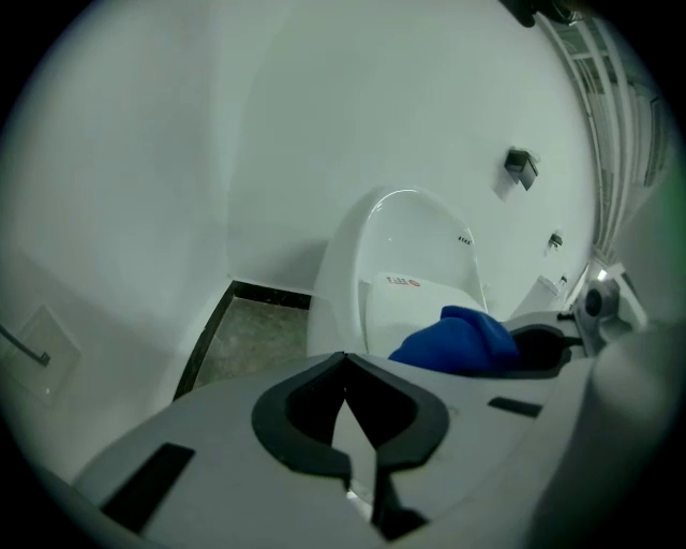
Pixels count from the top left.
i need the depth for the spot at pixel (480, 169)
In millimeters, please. approximately 503 mm
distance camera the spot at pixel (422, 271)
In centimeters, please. approximately 35.4 cm
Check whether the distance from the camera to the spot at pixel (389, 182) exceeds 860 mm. no
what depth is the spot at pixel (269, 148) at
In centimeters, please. approximately 40.4 cm
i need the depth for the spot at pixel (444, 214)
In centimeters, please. approximately 33.1 cm
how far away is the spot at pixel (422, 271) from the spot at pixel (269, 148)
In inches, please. approximately 22.4 in
